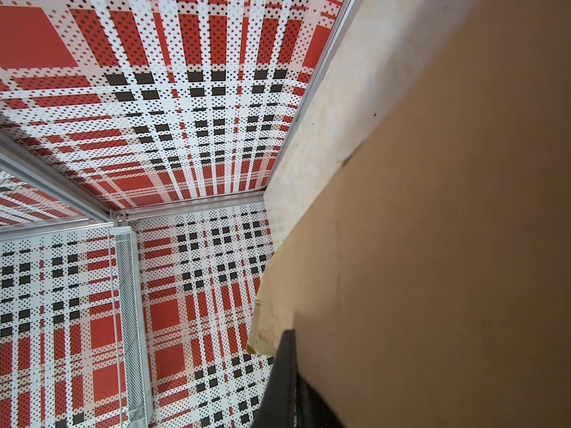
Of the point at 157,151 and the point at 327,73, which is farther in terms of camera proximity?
the point at 157,151

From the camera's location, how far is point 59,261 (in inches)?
26.35

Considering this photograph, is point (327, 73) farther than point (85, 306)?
No

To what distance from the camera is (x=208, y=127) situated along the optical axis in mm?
475

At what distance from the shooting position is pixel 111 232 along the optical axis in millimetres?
665

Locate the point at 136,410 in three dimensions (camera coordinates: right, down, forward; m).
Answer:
(-0.366, 0.452, 0.608)

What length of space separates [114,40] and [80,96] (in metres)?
0.107

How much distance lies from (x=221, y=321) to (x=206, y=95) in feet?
1.945

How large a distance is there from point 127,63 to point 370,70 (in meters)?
0.303

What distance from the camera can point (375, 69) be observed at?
0.762 feet

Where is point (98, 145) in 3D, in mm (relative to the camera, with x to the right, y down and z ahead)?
(-333, -115, 435)

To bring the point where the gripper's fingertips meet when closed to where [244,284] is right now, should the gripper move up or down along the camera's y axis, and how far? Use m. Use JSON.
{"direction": "down", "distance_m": 0.162}

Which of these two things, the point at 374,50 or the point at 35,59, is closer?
the point at 374,50

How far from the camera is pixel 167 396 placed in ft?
2.155

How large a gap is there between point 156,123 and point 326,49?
0.309m

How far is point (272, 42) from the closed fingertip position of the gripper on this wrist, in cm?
37.3

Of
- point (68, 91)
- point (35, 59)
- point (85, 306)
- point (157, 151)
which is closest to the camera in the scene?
point (35, 59)

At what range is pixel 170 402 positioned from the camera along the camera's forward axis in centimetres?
65.5

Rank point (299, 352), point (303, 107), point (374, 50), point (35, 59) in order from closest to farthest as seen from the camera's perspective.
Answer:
point (299, 352)
point (374, 50)
point (35, 59)
point (303, 107)

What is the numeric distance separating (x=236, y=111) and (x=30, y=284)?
27.30 inches

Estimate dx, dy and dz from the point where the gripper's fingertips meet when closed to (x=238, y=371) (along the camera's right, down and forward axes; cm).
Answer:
(-13.6, 38.1, 61.5)

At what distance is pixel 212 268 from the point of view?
2.501 feet

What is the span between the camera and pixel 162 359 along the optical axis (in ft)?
2.208

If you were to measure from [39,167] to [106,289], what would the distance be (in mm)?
385

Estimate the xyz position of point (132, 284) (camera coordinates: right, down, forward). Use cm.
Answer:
(-41.0, 17.7, 66.2)

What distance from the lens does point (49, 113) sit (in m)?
0.347

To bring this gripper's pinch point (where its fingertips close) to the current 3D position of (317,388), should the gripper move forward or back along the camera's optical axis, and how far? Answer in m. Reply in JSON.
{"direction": "back", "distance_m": 0.028}
